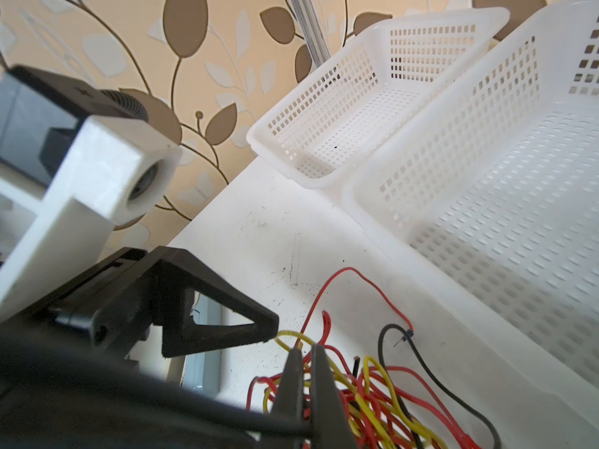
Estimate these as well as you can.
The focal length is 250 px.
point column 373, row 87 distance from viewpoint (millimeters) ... 524
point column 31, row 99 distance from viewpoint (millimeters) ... 76
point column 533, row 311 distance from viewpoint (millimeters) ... 214
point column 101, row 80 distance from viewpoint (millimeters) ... 467
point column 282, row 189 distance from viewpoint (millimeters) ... 495
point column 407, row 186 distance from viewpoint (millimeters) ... 288
